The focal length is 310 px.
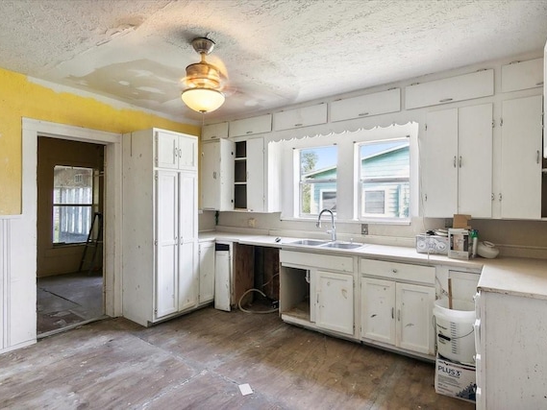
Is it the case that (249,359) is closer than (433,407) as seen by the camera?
No

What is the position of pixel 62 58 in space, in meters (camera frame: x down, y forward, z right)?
(-1.21, 2.53, -1.73)

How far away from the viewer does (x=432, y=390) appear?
88.7 inches

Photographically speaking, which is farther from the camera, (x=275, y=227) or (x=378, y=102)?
(x=275, y=227)

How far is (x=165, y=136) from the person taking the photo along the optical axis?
335 centimetres

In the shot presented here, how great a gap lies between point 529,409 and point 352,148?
2.63m

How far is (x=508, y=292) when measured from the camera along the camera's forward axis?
1.69 m

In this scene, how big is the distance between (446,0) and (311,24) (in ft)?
2.63

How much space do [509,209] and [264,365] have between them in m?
2.36

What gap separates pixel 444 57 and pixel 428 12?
75 cm

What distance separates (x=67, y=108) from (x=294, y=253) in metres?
2.77

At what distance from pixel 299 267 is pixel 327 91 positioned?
1912 mm

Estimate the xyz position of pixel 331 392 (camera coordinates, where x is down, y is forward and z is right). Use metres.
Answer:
(1.33, 2.22, 0.41)

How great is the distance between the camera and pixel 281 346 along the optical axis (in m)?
2.92

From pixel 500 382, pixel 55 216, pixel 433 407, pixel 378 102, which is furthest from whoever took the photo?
pixel 55 216

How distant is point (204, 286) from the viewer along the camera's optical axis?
384 cm

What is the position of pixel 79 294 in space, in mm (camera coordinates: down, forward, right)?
(1281, 4411, -2785)

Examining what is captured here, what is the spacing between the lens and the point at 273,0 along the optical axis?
1836 millimetres

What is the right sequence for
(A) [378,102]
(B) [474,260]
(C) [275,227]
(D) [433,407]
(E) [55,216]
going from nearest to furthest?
(D) [433,407] < (B) [474,260] < (A) [378,102] < (C) [275,227] < (E) [55,216]

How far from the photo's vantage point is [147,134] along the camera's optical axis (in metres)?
3.31

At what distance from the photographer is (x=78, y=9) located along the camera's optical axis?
1.88m

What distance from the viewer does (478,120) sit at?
2697mm

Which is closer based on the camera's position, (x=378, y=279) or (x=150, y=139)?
(x=378, y=279)
